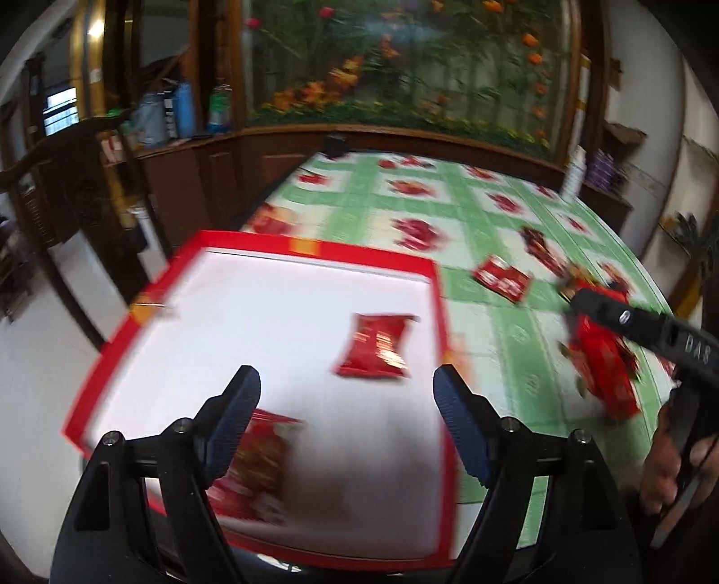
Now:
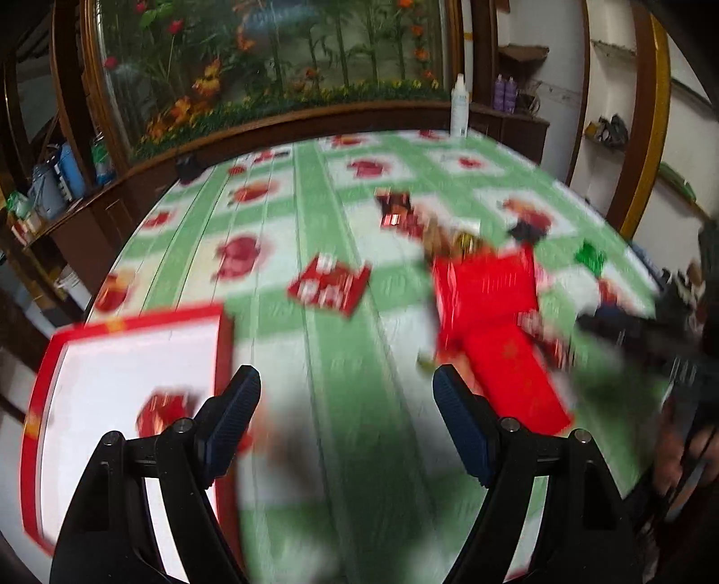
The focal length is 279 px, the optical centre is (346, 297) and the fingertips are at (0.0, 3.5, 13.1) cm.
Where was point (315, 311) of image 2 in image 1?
[493, 294]
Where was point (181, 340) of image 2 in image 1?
[383, 281]
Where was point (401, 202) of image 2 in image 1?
[538, 239]
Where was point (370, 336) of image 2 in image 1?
[531, 322]
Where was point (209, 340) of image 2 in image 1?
[416, 288]
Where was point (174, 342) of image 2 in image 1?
[372, 281]
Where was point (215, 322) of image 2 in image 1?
[425, 276]
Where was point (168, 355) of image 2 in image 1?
[368, 289]
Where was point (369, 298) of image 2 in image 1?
[527, 297]
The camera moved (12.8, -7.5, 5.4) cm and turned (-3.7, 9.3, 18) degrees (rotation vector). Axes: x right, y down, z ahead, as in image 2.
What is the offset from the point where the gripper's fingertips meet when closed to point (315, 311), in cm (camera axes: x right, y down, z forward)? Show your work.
Match in image 1: (493, 294)
Lens distortion: too large to triangulate
Depth ~ 23.7 cm
Right of the camera = (x - centre x) * depth / focal length = (315 - 346) * 23.7 / 279 = -2.6 cm
Down from the camera = (y - centre y) * depth / focal length = (311 - 297) * 23.7 / 279 = 1.2 cm
From the fingertips = (right, down, depth) - fingertips = (-2.6, 1.2, 23.7) - (0.0, 3.5, 13.1) = (-2.6, -2.3, 10.6) cm
Would the fingertips close on that exact spot? no
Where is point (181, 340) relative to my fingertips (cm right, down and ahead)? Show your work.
Match in image 1: (383, 281)
Lens distortion: too large to triangulate
Depth ~ 21.8 cm
Right of the camera ~ -14.9 cm
Down from the camera ~ 3.9 cm
From the fingertips = (right, down, depth) - fingertips = (-14.9, 3.9, 21.8) - (0.0, 3.5, 13.1) = (-14.9, 0.4, 8.7) cm
Would the fingertips close on that exact spot? no
